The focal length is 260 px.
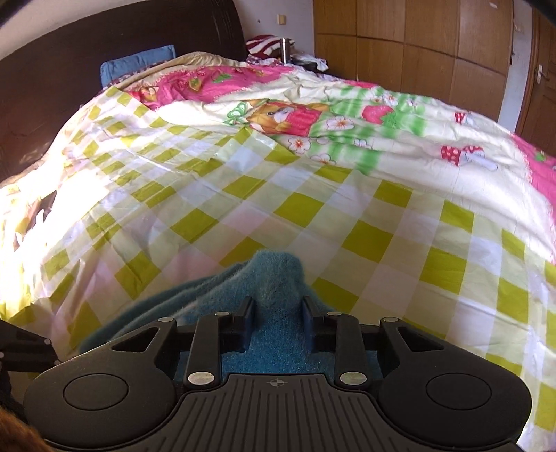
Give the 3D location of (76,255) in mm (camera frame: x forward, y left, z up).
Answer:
(334, 334, -25)

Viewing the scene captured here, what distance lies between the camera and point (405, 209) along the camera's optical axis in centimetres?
34.7

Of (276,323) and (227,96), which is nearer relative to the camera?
(276,323)

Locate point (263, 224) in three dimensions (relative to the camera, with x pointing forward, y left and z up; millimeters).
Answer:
(357, 21, 22)

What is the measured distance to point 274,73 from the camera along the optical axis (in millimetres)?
1046

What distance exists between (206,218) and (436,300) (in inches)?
12.78

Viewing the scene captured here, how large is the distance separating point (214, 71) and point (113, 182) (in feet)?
2.448

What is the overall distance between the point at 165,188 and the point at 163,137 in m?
0.327

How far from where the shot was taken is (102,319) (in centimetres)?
25.9

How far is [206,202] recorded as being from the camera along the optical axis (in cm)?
39.7

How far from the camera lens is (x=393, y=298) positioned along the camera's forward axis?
0.262 m

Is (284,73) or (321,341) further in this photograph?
(284,73)

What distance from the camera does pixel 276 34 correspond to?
150.4 centimetres

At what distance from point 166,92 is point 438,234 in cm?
92.2

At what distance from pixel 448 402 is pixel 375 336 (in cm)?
4.4

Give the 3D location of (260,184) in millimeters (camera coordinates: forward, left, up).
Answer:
(419, 30, 91)

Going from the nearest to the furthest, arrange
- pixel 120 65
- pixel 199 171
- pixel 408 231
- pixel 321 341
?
1. pixel 321 341
2. pixel 408 231
3. pixel 199 171
4. pixel 120 65

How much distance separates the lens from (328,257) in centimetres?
31.5

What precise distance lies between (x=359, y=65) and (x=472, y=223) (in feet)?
6.704

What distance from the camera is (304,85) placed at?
31.18 inches

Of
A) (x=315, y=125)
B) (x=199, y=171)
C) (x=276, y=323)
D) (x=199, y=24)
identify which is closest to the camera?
(x=276, y=323)

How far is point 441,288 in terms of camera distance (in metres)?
0.254

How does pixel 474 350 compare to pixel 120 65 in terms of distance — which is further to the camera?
pixel 120 65
